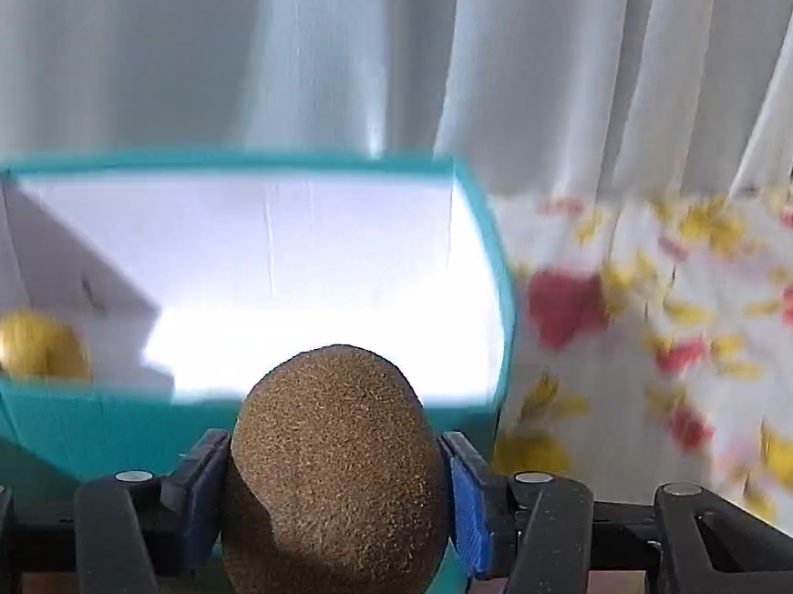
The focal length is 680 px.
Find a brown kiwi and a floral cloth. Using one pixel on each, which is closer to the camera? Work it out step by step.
Brown kiwi: at (334, 522), depth ~ 10.5 cm
Floral cloth: at (729, 345), depth ~ 36.3 cm
Compare the depths: 10.5 < 36.3
Answer: brown kiwi
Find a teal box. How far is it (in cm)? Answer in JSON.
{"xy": [197, 271], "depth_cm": 39.8}
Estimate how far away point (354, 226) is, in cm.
37.3
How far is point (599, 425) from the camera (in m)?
0.315
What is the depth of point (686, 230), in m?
0.496
